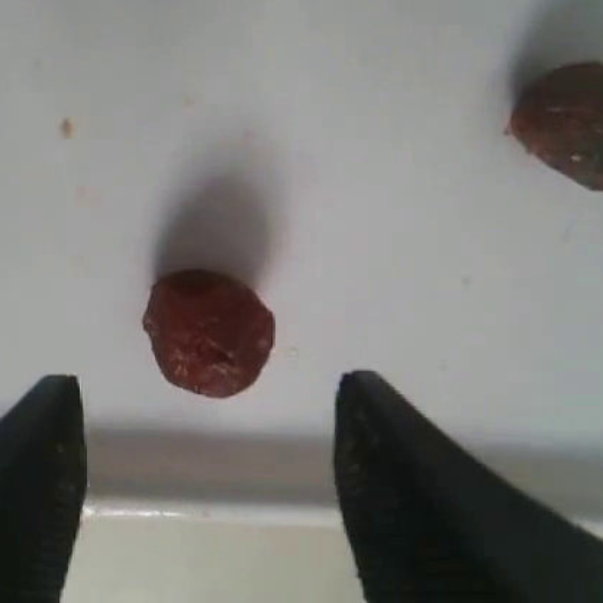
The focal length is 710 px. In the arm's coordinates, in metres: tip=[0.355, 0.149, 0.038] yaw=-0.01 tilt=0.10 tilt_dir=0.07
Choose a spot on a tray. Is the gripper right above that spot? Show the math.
Tray: at (13, 113)
Going straight down, the gripper lands at: (195, 344)
Offset right in the picture ≈ -0.036 m
Offset up in the picture ≈ 0.043 m
Picture right, in the arm's axes = (cos(yaw), sin(yaw)) = (cos(-0.01), sin(-0.01)) = (1.000, -0.010)
Picture up, in the arm's axes = (-sin(yaw), cos(yaw)) = (0.010, 1.000)
Move = offset right · picture right + offset up · picture up = -0.036 · (1.000, -0.010) + 0.043 · (0.010, 1.000) = (-0.036, 0.043) m
New position = tip + move = (0.355, 0.149) + (-0.036, 0.043) = (0.319, 0.192) m
Length of the move = √((-0.036)² + 0.043²) = 0.056 m
Lined up (within 0.02 m)? 0.056 ≥ 0.02, so no
